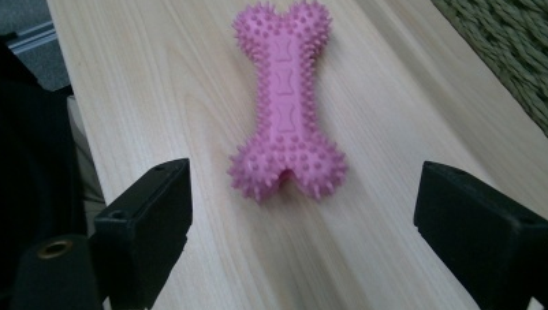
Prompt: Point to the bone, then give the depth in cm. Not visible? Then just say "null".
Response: (284,105), 15.2 cm

